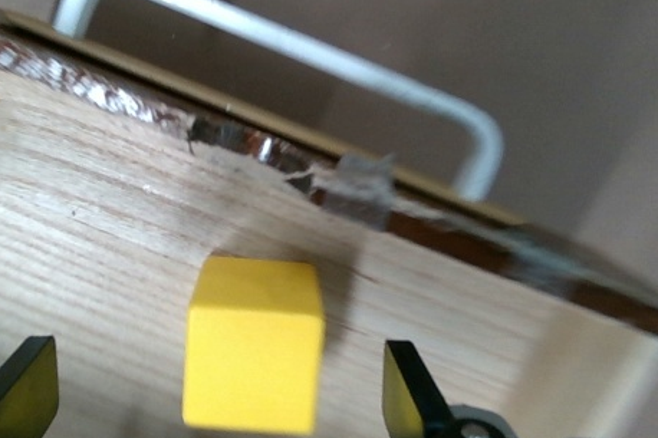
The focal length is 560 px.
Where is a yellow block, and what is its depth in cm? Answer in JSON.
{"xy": [256, 322], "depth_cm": 19.3}
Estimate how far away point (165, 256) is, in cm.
24.9
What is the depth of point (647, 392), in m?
0.386
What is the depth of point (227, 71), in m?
0.348
